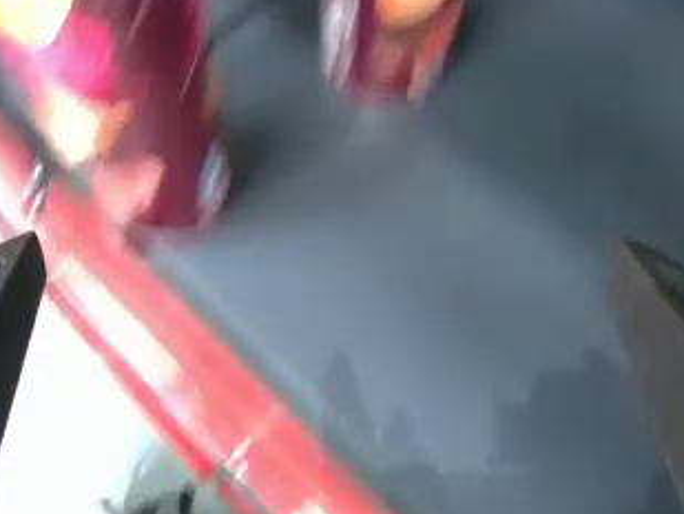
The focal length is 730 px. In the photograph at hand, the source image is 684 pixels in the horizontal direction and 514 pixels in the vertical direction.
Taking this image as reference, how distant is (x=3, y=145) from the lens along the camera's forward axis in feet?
1.183

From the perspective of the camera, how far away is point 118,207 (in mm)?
288

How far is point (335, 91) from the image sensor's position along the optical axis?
369mm

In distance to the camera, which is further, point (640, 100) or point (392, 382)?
point (640, 100)

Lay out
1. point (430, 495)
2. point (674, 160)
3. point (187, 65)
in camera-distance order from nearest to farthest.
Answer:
1. point (187, 65)
2. point (430, 495)
3. point (674, 160)

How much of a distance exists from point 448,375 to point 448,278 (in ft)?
0.145

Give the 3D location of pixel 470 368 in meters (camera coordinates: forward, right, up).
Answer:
(0.308, 0.052, -0.047)

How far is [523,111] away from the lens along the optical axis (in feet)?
1.199

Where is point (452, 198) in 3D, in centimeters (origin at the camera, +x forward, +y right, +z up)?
(34.4, 5.0, 2.6)

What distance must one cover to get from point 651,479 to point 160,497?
97.9 cm

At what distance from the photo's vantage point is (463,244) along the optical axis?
333mm

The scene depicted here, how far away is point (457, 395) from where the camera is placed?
30.3 centimetres

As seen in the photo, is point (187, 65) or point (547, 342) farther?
point (547, 342)

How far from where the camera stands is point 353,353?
30.8 cm

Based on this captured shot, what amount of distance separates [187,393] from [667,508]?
197 mm

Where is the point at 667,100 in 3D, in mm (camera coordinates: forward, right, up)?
(370, 154, 74)

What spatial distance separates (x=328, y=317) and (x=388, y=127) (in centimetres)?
10.3

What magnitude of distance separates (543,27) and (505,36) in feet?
0.065

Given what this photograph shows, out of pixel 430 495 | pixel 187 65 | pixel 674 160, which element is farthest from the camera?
pixel 674 160

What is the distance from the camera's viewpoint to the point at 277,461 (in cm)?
29.9

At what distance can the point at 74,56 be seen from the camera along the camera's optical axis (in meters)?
0.200
